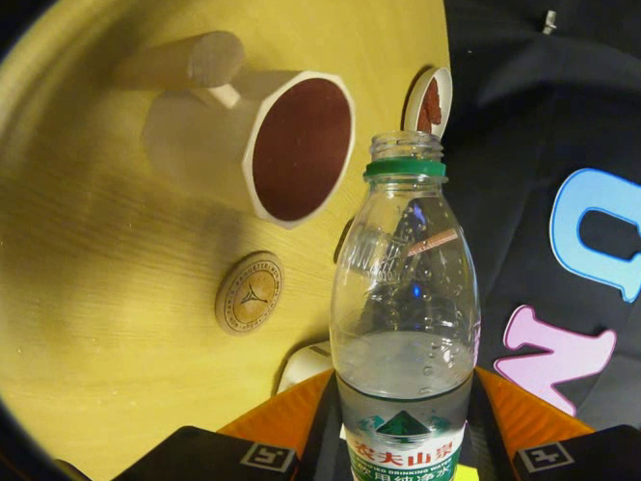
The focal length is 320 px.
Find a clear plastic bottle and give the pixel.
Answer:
(406, 307)

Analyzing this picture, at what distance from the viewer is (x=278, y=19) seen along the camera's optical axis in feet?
0.660

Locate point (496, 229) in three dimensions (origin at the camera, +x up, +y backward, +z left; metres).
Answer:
(0.027, -0.590, -0.368)

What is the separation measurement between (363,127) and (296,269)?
0.224 metres

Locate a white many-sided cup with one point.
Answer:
[266, 148]

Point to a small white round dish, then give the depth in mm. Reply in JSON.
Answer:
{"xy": [428, 103], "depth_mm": 495}

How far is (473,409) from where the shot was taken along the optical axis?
100 mm

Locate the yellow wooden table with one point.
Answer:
(102, 346)

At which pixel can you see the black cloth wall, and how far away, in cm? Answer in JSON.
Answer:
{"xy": [603, 76], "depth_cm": 49.2}

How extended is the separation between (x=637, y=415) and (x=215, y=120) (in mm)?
987

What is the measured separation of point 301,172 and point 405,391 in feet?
0.418

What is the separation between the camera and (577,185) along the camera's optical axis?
0.522 meters

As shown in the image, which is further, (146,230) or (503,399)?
(146,230)

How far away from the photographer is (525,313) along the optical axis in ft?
1.745

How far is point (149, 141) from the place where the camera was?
151 mm

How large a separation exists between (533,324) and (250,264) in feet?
1.886

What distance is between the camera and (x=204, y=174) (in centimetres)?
12.6

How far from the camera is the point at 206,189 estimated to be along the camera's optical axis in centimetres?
13.5

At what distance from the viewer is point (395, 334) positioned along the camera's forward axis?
99 mm

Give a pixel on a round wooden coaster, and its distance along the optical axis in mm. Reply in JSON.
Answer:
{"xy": [249, 293], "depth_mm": 290}

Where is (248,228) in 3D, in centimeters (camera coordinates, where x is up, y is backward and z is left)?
(1.2, -27.7, 6.5)

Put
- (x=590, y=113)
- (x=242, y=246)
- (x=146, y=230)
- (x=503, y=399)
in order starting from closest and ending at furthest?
(x=503, y=399) < (x=146, y=230) < (x=242, y=246) < (x=590, y=113)

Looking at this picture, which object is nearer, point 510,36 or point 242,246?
point 242,246
